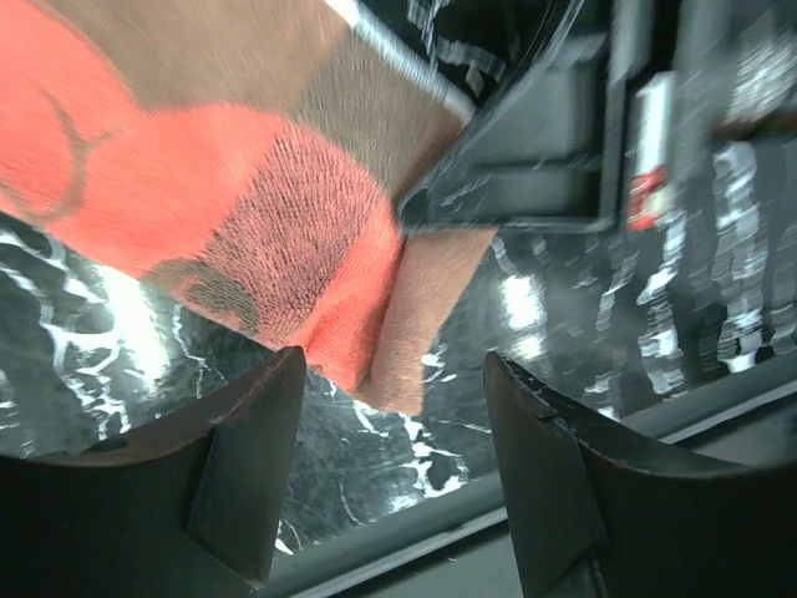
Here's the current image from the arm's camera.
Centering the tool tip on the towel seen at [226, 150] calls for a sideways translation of 0.062 m left.
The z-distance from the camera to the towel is 0.175 m.
